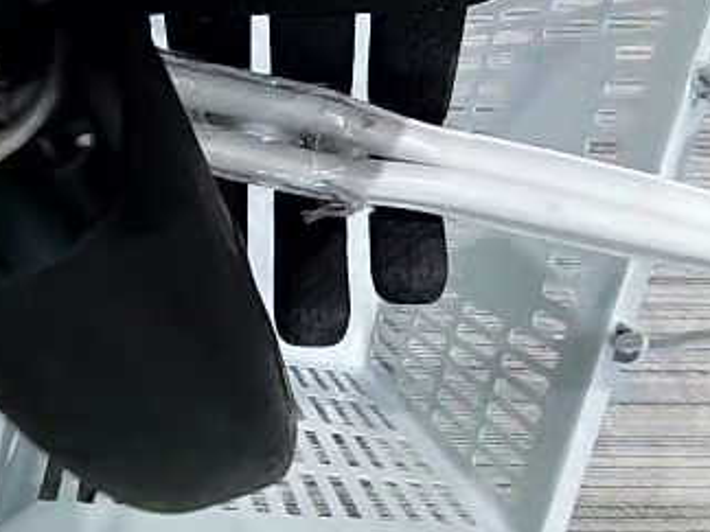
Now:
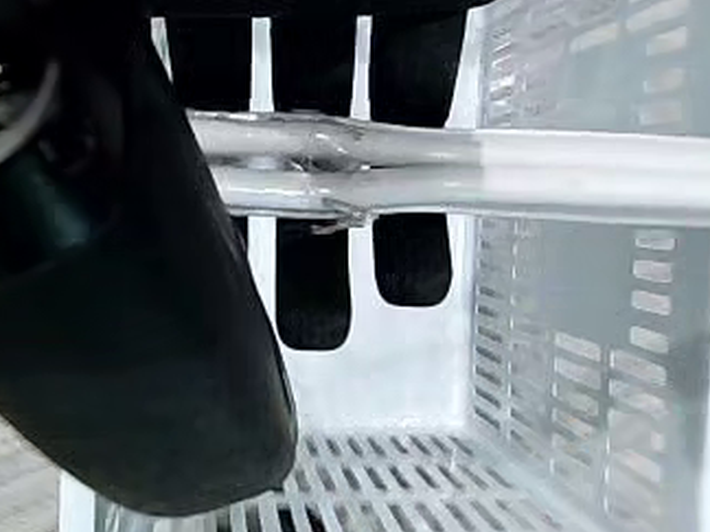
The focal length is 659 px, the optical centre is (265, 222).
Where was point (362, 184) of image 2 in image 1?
moved
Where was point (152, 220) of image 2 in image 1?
on the gripper
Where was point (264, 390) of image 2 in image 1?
on the gripper
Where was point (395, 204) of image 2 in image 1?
moved
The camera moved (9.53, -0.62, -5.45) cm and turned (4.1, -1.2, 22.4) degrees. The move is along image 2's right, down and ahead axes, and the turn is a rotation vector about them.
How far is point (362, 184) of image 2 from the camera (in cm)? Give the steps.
In image 1: it moved, so can't triangulate
Depth ≈ 10.9 cm
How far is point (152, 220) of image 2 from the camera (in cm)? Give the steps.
In image 1: it moves with the camera, so can't triangulate
Depth ≈ 6.1 cm
